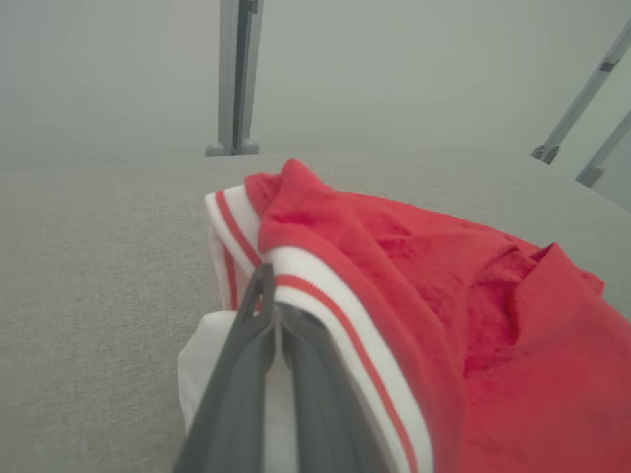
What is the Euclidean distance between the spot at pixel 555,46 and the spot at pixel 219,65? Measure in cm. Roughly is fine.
Just about 82 centimeters.

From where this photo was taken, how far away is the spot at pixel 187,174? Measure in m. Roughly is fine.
About 0.33 meters.

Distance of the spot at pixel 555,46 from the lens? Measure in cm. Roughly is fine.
Its depth is about 84 centimeters.

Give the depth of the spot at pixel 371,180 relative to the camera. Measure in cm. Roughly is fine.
The spot at pixel 371,180 sits about 38 centimeters away.

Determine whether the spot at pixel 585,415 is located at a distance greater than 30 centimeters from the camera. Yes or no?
No

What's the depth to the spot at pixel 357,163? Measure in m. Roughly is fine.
About 0.42 meters from the camera.

